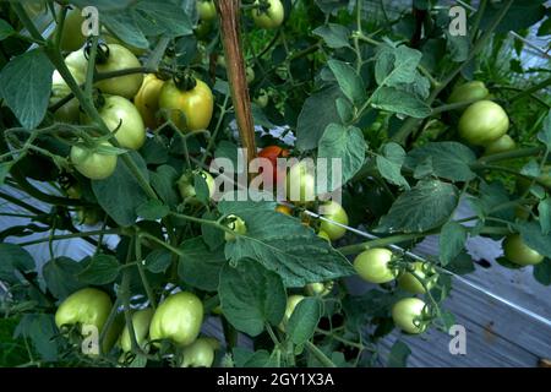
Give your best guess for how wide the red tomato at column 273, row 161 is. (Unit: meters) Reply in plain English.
The red tomato at column 273, row 161 is roughly 0.043 metres across.

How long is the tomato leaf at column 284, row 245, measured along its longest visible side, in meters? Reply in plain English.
Tip to tip, the tomato leaf at column 284, row 245 measures about 0.124 metres.

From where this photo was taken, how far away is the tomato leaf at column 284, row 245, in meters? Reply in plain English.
From the viewpoint of this photo, the tomato leaf at column 284, row 245 is 0.645 metres away.

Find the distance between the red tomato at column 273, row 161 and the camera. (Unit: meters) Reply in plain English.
In camera coordinates, the red tomato at column 273, row 161 has a depth of 0.818 metres.

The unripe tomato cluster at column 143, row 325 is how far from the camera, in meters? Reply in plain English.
The range from the camera to the unripe tomato cluster at column 143, row 325 is 0.737 metres.

